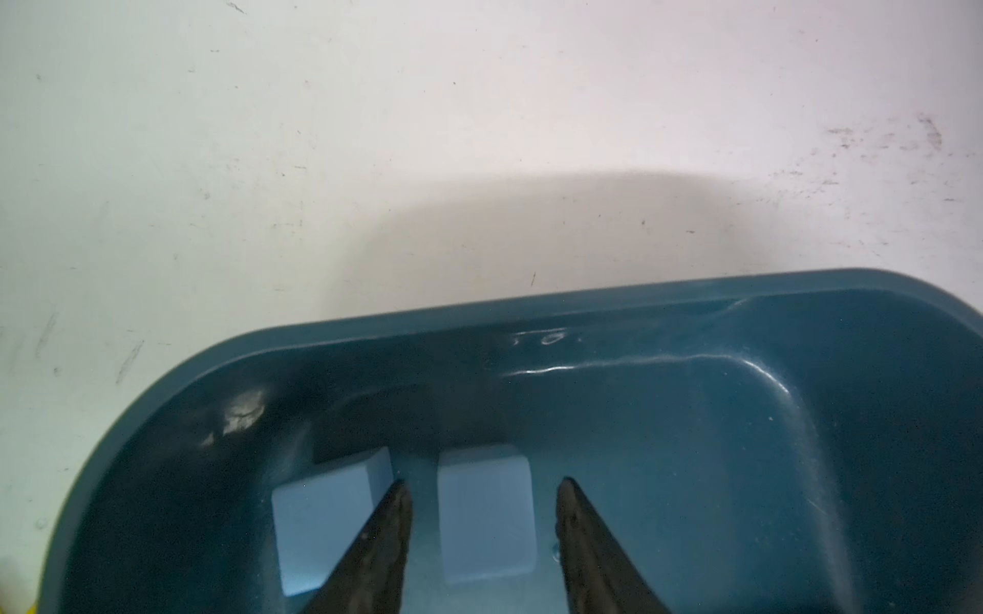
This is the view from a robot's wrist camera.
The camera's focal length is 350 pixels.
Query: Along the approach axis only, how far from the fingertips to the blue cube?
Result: 5 millimeters.
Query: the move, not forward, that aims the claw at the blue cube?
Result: Right by 0 millimeters and down by 18 millimeters.
